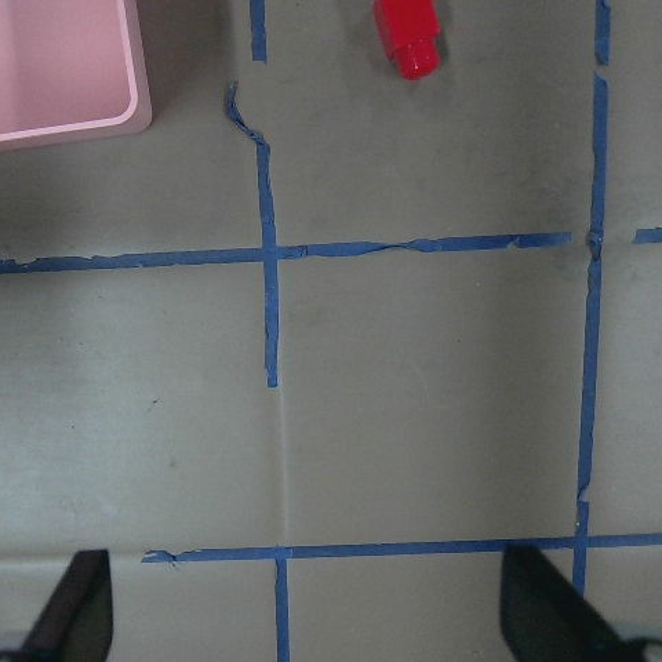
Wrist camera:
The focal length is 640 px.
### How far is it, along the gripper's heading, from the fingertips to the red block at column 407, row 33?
0.274 metres.

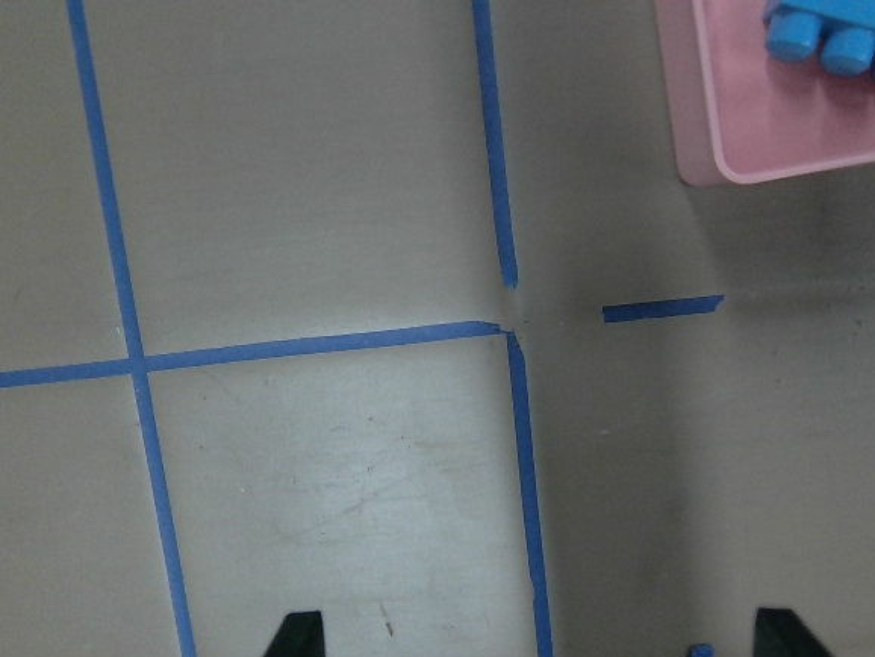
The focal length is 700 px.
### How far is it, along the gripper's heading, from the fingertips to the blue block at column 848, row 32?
0.188 metres.

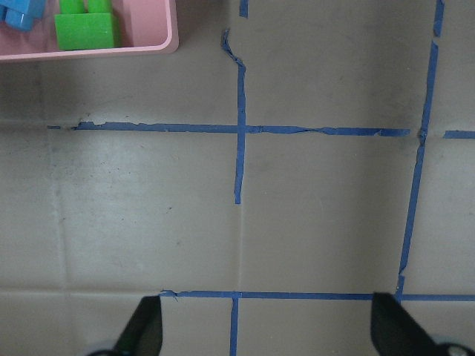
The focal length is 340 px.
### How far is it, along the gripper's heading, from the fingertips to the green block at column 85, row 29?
0.245 metres.

